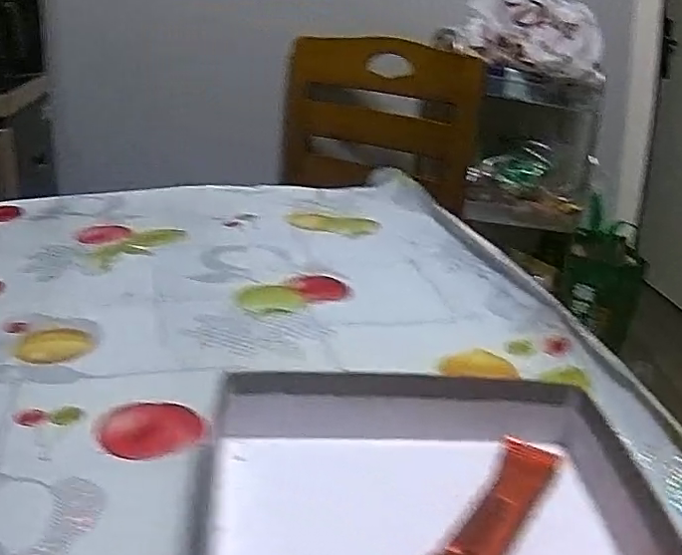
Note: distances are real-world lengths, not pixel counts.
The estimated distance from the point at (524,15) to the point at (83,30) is 88.0 centimetres.
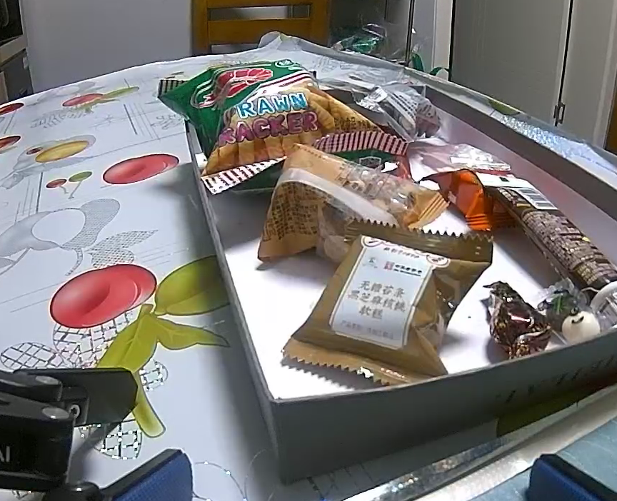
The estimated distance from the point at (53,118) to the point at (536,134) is 53.1 centimetres.
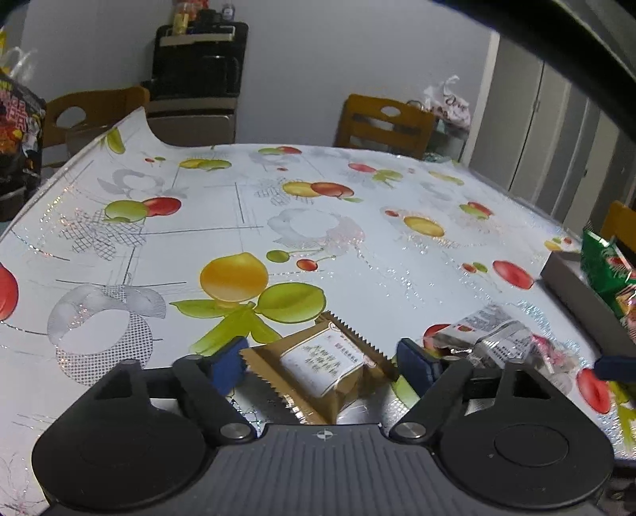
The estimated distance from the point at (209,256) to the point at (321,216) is 14.0 centimetres.
